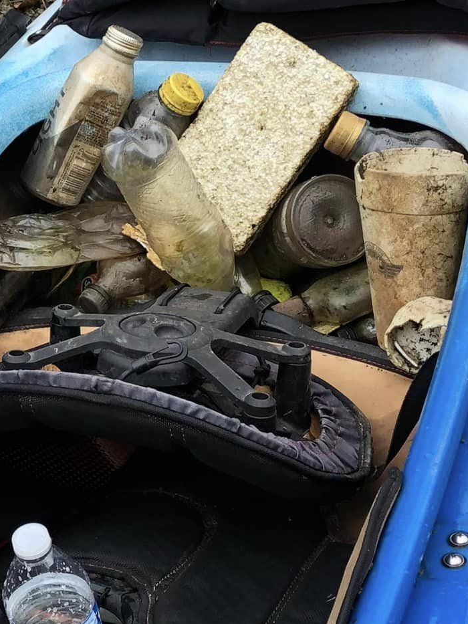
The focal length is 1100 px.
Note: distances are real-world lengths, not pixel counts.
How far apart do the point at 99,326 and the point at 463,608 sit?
0.96 metres

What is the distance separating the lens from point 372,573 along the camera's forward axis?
61.3 inches

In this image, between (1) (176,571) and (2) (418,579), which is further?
(1) (176,571)

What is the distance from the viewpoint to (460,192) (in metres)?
2.37

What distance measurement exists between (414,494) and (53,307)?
119 cm

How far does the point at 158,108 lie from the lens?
2.78 metres

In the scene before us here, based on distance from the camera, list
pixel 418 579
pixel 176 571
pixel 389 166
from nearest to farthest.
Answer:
1. pixel 418 579
2. pixel 176 571
3. pixel 389 166

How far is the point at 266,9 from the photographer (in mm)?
2710

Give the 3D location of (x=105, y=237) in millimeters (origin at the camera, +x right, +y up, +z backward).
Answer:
(-313, 180, -2707)

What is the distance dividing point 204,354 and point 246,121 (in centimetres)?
87

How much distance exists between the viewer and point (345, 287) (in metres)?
2.63

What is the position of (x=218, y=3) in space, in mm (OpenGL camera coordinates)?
(-42, 733, -2784)

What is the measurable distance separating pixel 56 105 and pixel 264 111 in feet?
1.66

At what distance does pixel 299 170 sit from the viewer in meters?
2.63

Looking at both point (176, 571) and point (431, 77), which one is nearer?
point (176, 571)

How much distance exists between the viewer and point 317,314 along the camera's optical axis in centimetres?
263

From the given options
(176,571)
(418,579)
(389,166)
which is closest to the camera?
(418,579)

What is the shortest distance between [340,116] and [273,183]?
0.23 metres

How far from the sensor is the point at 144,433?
5.66 ft

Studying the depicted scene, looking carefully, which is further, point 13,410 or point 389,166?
point 389,166

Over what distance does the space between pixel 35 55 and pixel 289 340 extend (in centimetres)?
108

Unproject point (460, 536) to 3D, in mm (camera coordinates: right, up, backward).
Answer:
(334, -331, -1634)

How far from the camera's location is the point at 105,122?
8.87ft
